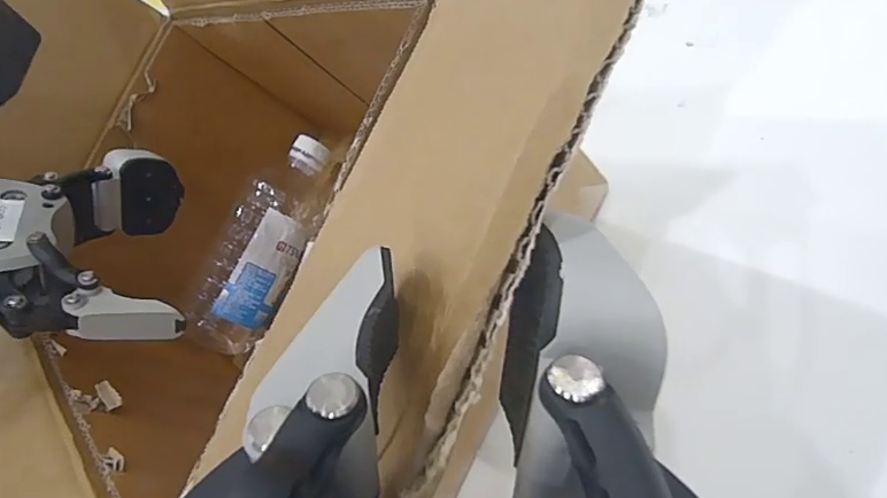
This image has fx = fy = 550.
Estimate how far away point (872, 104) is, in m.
0.24
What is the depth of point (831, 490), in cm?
20.5
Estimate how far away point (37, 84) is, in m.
0.33
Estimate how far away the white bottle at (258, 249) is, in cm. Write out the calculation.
Physical size: about 17.9 cm
Edge pixels: (209, 348), (314, 138)
Size in the image = sqrt((314 - 209)^2 + (348 - 138)^2) = 235 px
Distance = focal length * physical size / size in the image = 550 * 17.9 / 235 = 41.9 cm
